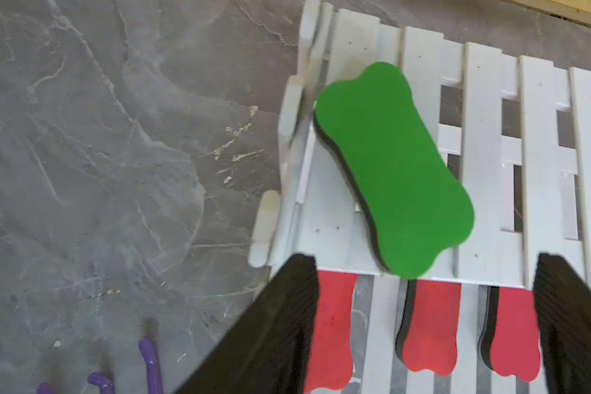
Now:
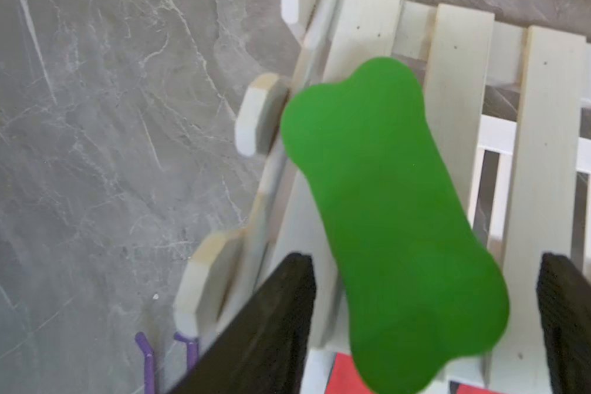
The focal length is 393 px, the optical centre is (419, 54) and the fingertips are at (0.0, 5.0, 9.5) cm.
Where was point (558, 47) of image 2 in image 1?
[485, 56]
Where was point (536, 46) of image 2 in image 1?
[472, 56]
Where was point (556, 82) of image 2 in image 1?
[485, 80]
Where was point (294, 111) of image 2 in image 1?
[324, 100]
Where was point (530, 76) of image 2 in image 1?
[469, 76]
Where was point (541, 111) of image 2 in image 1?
[477, 101]
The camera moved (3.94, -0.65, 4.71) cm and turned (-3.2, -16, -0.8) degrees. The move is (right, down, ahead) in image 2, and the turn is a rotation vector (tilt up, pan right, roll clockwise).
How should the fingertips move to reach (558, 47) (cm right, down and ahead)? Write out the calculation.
In image 1: (485, 56)
Lens distortion: small
Corrected for the turn = (485, 56) rotated by (3.2, 16, 0.8) degrees = (607, 35)
Parallax in x = 607 - 558 = 49 px
Pixels from centre = 607 - 419 = 188 px
Depth = (focal length * move right - pixels from centre * move ahead) / parallax = (393 * 3.94 - 188 * 4.71) / 49 = (1548.42 - 885.48) / 49 = 662.94 / 49 = 13.5 cm
Right of the camera = (x - centre x) * depth / focal length = (558 - 419) * 13.5 / 393 = 4.8 cm
Down from the camera = (y - centre y) * depth / focal length = (47 - 54) * 13.5 / 393 = -0.2 cm
From the fingertips = (right, down, depth) - fingertips = (4.8, -0.2, 13.5) - (0.0, 5.0, 9.5) = (4.8, -5.2, 4.0) cm
Between the fingers? no
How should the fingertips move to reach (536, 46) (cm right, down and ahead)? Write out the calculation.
In image 1: (472, 56)
Lens distortion: small
Corrected for the turn = (472, 56) rotated by (3.2, 16, 0.8) degrees = (592, 35)
Parallax in x = 592 - 536 = 56 px
Pixels from centre = 592 - 419 = 173 px
Depth = (focal length * move right - pixels from centre * move ahead) / parallax = (393 * 3.94 - 173 * 4.71) / 56 = (1548.42 - 814.83) / 56 = 733.59 / 56 = 13.1 cm
Right of the camera = (x - centre x) * depth / focal length = (536 - 419) * 13.1 / 393 = 3.9 cm
Down from the camera = (y - centre y) * depth / focal length = (46 - 54) * 13.1 / 393 = -0.3 cm
From the fingertips = (right, down, depth) - fingertips = (3.9, -0.3, 13.1) - (0.0, 5.0, 9.5) = (3.9, -5.3, 3.6) cm
Between the fingers? no
